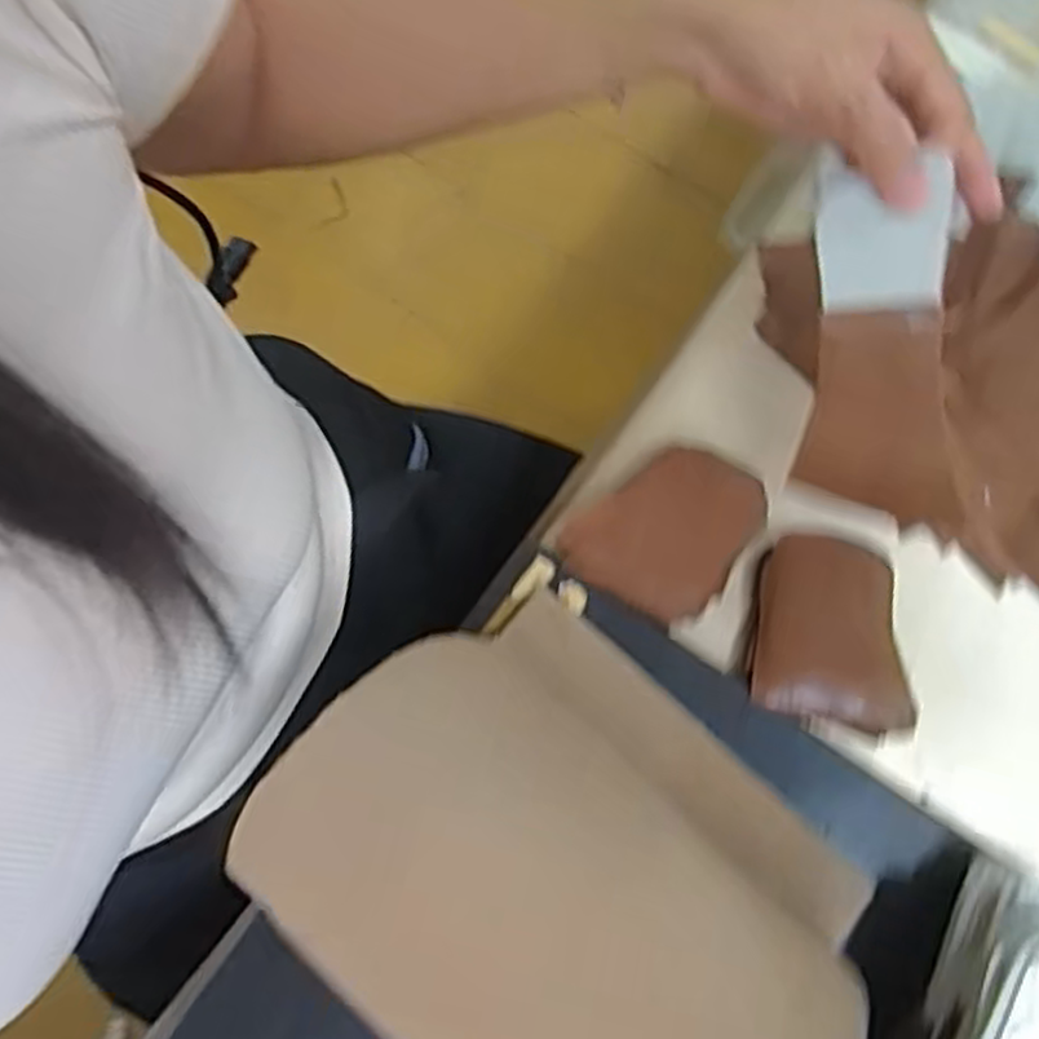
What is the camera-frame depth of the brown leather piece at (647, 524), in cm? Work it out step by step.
Opposite edges: (713, 453), (617, 597)
Actual size across the view ~ 8.0 cm
Apparent size = sqrt((713 - 617)**2 + (597 - 453)**2) = 173 px
Focal length ~ 910 px
Distance = focal length * actual size / apparent size = 910 * 8.0 / 173 = 42.1 cm
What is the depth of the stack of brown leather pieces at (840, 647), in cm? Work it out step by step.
Opposite edges: (831, 536), (831, 724)
Actual size across the view ~ 8.6 cm
Apparent size = 724 - 536 = 188 px
Distance = focal length * actual size / apparent size = 910 * 8.6 / 188 = 41.6 cm
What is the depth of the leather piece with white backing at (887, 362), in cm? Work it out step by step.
Opposite edges: (923, 148), (928, 524)
Actual size across the view ~ 14.9 cm
Apparent size = sqrt((928 - 923)**2 + (524 - 148)**2) = 376 px
Distance = focal length * actual size / apparent size = 910 * 14.9 / 376 = 36.1 cm
